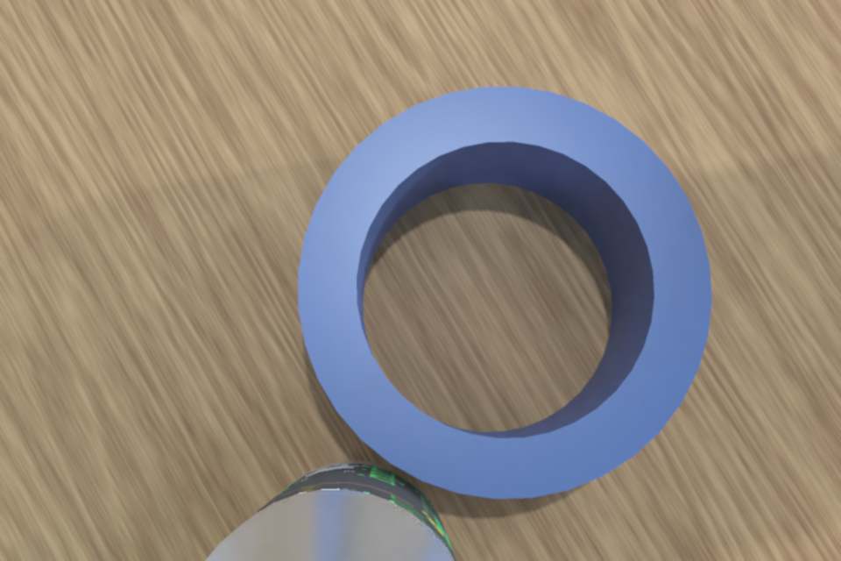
[INFO] lens-to-point 633,273 distance: 0.262 metres.
[INFO] point 68,340/point 709,273 farther from lens: Point 68,340.
[INFO] camera range to point 364,239: 0.243 metres.
